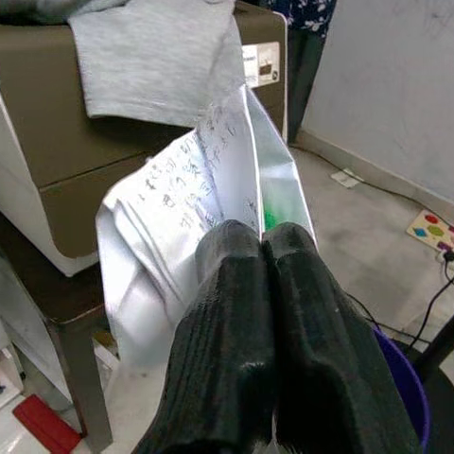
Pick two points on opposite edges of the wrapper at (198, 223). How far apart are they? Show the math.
True size ≈ 7.8 cm
Edge pixels: (104, 298), (290, 153)
Apparent size = √((290 − 104)² + (298 − 153)²) = 236 px
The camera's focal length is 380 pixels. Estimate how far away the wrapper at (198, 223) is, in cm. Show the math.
Depth = focal length × true size / apparent size = 380 × 7.8 / 236 = 12.6 cm
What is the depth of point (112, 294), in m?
0.118
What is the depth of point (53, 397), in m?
0.774
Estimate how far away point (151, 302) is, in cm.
11.9
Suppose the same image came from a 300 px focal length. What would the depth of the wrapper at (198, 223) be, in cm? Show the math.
Depth = focal length × true size / apparent size = 300 × 7.8 / 236 = 9.9 cm
